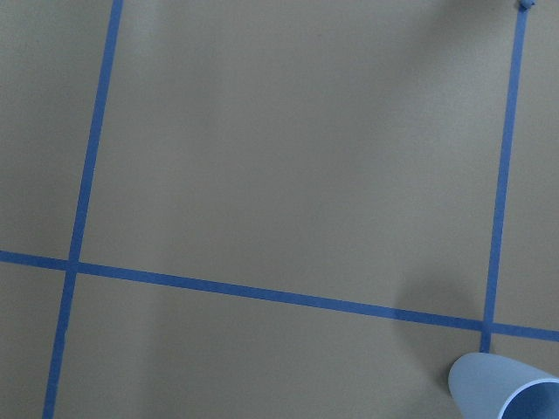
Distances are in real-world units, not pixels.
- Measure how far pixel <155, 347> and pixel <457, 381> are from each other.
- 27.9 cm
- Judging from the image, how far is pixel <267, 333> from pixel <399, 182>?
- 19.4 cm
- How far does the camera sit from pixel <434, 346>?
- 39.3 cm
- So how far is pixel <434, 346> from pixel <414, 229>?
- 11.5 cm
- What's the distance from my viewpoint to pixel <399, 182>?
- 39.7 cm
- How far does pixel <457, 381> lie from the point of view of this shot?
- 36.6 cm
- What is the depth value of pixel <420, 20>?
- 40.4 cm
